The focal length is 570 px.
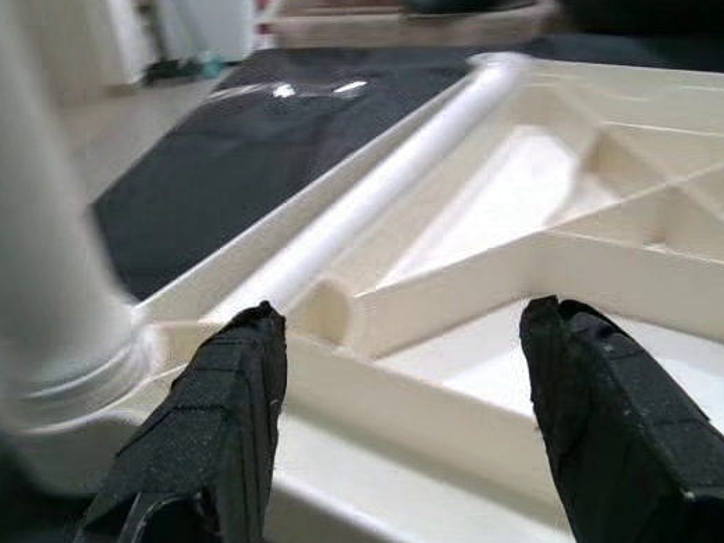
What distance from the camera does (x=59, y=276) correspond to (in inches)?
5.68

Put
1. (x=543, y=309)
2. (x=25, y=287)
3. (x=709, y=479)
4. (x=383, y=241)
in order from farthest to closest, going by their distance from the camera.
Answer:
(x=383, y=241) > (x=25, y=287) > (x=543, y=309) > (x=709, y=479)

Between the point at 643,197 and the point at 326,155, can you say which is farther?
the point at 326,155

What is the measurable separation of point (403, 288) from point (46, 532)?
12.6cm

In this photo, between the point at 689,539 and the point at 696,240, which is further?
the point at 696,240

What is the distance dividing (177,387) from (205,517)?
0.020 metres

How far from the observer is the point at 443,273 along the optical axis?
0.642 feet

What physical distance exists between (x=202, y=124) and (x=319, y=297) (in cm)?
30.3

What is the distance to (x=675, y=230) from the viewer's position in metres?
0.241

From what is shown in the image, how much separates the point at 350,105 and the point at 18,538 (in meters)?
0.381

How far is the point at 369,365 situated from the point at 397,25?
0.840 m

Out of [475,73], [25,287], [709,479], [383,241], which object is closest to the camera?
[709,479]

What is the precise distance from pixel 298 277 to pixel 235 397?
0.126 metres

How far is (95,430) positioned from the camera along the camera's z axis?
0.154 metres

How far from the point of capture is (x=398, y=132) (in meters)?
0.304

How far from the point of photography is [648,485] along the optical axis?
0.065 m

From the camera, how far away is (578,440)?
8.1cm

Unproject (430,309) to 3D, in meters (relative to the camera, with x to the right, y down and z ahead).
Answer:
(0.024, 0.013, 0.198)

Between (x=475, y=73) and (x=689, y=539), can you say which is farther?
(x=475, y=73)

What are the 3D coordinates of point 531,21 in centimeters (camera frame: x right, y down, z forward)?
(26.5, -39.3, 87.5)

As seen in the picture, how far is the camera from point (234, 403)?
0.072m

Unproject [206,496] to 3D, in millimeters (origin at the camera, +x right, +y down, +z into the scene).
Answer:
(-17, 24, 60)

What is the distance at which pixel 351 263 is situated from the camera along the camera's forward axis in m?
0.214
